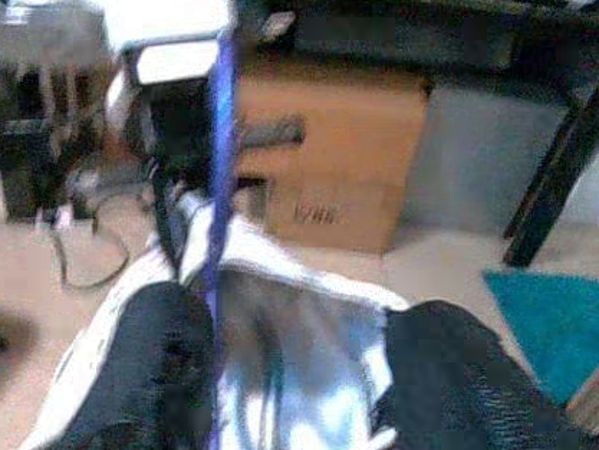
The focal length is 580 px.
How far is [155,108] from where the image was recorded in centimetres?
29.3

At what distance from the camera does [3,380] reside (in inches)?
39.61

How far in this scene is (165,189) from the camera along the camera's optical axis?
0.977 feet

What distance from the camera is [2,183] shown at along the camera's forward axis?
1.294 metres

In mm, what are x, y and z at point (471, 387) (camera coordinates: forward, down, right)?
(81, 23, 24)

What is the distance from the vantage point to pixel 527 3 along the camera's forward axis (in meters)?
1.141

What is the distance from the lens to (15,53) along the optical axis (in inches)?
12.57

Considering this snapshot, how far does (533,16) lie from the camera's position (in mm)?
1155

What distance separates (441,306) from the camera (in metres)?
0.094

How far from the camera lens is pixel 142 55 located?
11.19 inches

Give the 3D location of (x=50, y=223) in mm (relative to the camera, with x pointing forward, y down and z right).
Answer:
(1353, -4, -598)
